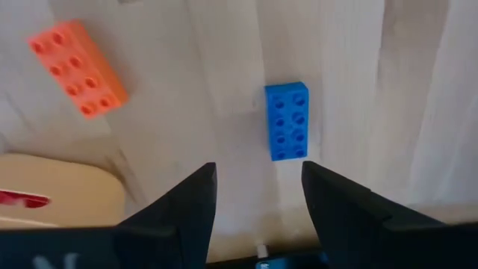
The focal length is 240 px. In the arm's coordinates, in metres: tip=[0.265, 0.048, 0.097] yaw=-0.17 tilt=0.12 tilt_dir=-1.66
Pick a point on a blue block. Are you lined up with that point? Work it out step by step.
Blue block: pixel (286, 96)
Going straight down, the gripper lands at: (248, 98)
Offset right in the image ≈ 0.028 m
Offset up in the image ≈ 0.008 m
Image right, in the arm's axes = (cos(yaw), sin(yaw)) = (cos(-0.17), sin(-0.17)) = (0.986, -0.169)
Image up, in the arm's axes = (-sin(yaw), cos(yaw)) = (0.169, 0.986)
Move = offset right * image right + offset up * image up = 0.028 * (0.986, -0.169) + 0.008 * (0.169, 0.986) = (0.029, 0.003) m
Target = tip + move = (0.265, 0.048) + (0.029, 0.003) = (0.294, 0.051) m
Distance to move = sqrt(0.029^2 + 0.003^2) = 0.029 m
Lined up (within 0.02 m)? 0.029 >= 0.02, so no
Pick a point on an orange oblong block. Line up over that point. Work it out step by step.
Orange oblong block: pixel (63, 47)
Going straight down, the gripper lands at: (248, 98)
Offset right in the image ≈ -0.125 m
Offset up in the image ≈ 0.046 m
Image right, in the arm's axes = (cos(yaw), sin(yaw)) = (cos(-0.17), sin(-0.17)) = (0.986, -0.169)
Image up, in the arm's axes = (-sin(yaw), cos(yaw)) = (0.169, 0.986)
Move = offset right * image right + offset up * image up = -0.125 * (0.986, -0.169) + 0.046 * (0.169, 0.986) = (-0.115, 0.066) m
Target = tip + move = (0.265, 0.048) + (-0.115, 0.066) = (0.150, 0.114) m
Distance to move = sqrt((-0.115)^2 + 0.066^2) = 0.133 m
Lined up before the move (within 0.02 m)? 0.133 >= 0.02, so no
